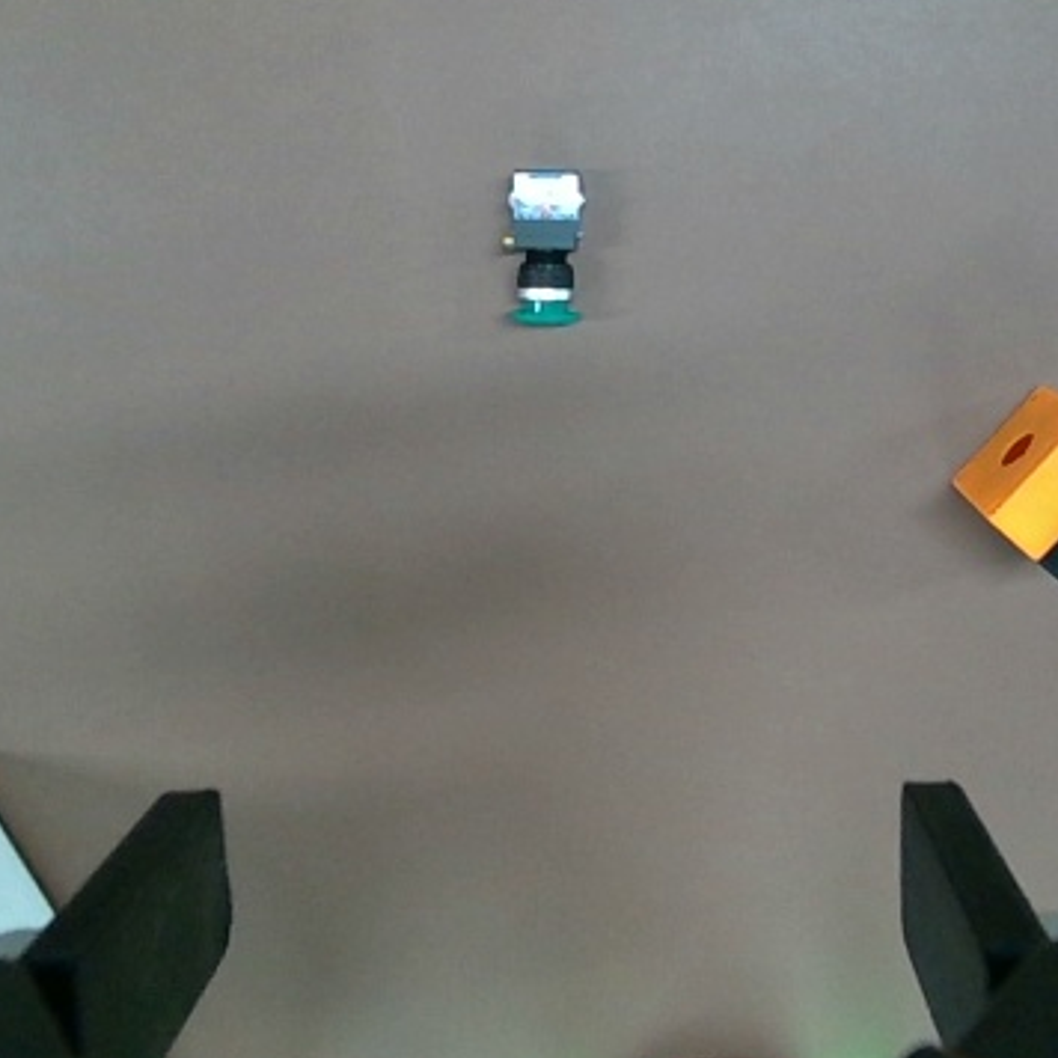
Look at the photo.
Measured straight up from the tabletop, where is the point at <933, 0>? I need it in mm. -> 0
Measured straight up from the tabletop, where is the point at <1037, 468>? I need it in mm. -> 71
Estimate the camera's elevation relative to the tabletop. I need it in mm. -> 607
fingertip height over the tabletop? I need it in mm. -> 457
